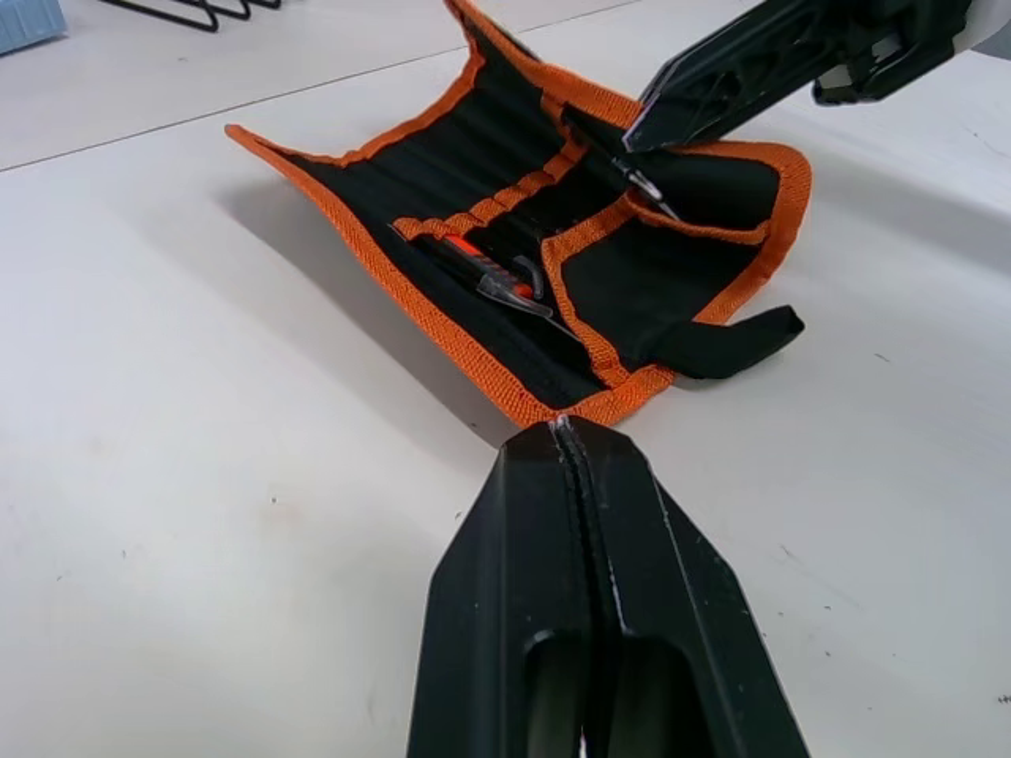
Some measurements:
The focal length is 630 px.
**For a two-finger grasp, how wide is the short black strap? (in inches)**
0.6in

